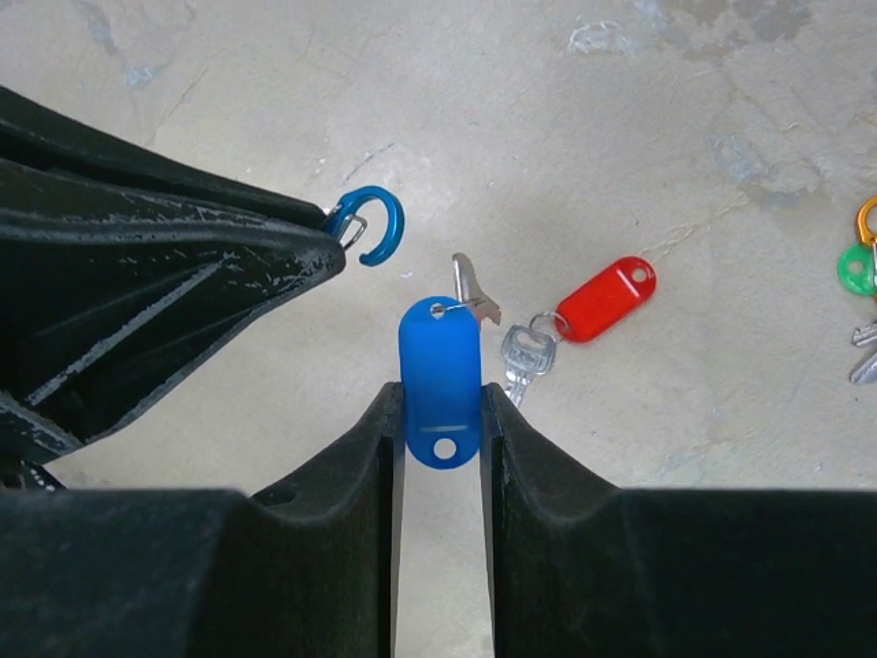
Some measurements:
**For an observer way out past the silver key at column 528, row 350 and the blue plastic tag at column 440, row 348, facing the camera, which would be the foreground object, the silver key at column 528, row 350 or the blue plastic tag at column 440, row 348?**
the silver key

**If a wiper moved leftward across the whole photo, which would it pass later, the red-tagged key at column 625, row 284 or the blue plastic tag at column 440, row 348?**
the blue plastic tag

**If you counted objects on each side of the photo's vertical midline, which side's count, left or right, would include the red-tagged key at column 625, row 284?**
right

